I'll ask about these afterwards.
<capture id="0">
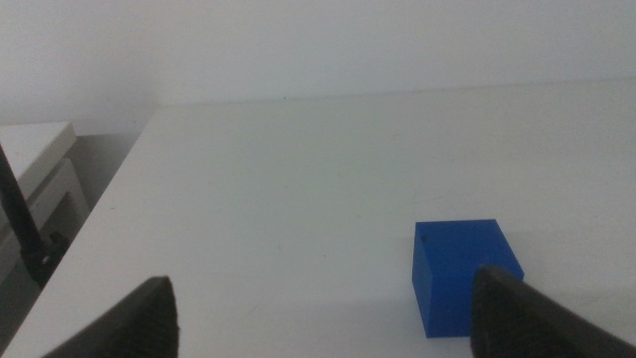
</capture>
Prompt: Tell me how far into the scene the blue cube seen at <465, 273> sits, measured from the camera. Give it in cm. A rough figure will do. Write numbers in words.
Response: Twenty-seven centimetres.

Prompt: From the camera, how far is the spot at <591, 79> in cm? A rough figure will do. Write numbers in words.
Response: Sixty-three centimetres.

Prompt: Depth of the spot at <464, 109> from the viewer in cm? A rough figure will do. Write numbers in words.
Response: Fifty-nine centimetres.

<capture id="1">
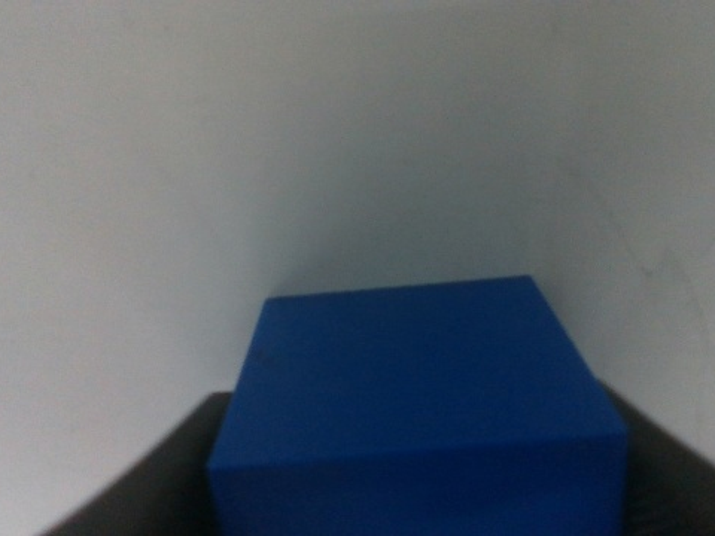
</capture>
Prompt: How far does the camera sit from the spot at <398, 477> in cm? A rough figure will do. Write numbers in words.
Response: Nine centimetres.

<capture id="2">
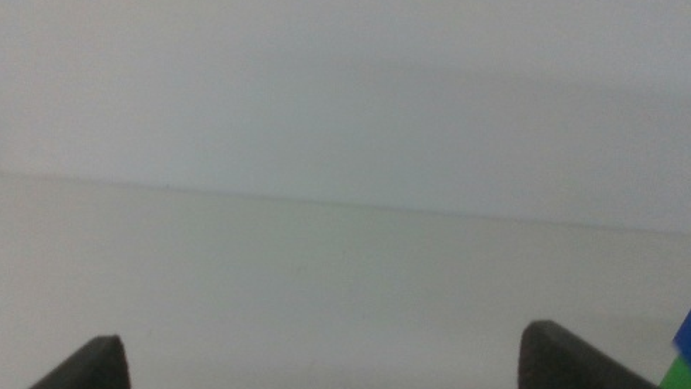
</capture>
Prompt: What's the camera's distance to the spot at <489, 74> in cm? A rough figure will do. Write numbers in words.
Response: Sixty-three centimetres.

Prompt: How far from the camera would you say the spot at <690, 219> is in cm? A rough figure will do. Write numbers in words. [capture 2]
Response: Seventy-four centimetres.

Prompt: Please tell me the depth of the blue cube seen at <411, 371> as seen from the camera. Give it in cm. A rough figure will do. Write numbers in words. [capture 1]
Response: Ten centimetres.

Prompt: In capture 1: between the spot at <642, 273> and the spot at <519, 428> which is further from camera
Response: The spot at <642, 273>.

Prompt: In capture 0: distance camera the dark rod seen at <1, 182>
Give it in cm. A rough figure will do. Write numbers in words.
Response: Forty-two centimetres.

